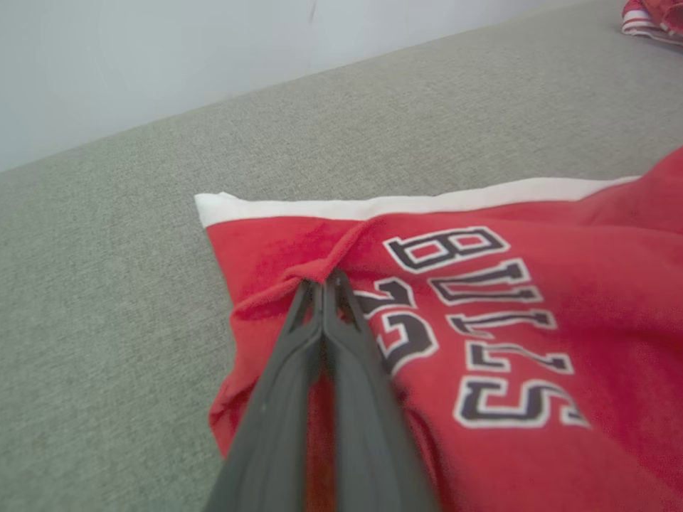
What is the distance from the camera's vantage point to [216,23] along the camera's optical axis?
359 millimetres

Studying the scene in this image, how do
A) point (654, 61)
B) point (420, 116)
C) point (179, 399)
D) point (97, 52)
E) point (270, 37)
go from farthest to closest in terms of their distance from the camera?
point (270, 37) > point (97, 52) > point (654, 61) > point (420, 116) > point (179, 399)

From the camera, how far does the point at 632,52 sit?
297mm

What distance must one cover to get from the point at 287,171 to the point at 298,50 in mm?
310

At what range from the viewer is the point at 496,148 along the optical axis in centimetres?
20.4

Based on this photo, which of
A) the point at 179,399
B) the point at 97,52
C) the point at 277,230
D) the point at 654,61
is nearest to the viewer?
the point at 179,399

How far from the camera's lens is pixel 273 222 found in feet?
0.485

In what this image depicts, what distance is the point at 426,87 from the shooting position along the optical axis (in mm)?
258

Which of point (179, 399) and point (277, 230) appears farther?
point (277, 230)

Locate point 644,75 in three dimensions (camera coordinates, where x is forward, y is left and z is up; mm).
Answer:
(268, -227, 136)

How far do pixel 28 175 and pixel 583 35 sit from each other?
0.464m

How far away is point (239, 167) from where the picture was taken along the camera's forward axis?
194mm

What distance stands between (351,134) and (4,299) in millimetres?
197

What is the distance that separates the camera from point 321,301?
9.8cm

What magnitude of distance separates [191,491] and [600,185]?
0.212 m

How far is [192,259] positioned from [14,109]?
1.080 ft

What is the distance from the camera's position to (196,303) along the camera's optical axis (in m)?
0.136

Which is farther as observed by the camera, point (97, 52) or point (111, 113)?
point (111, 113)

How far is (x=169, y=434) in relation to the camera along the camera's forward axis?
0.347 ft

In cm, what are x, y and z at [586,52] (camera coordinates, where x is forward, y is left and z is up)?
(29.5, -20.1, 16.8)

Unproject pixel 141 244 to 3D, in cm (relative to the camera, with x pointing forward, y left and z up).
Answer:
(15.7, 9.5, 0.5)

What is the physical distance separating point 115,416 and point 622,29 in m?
0.483
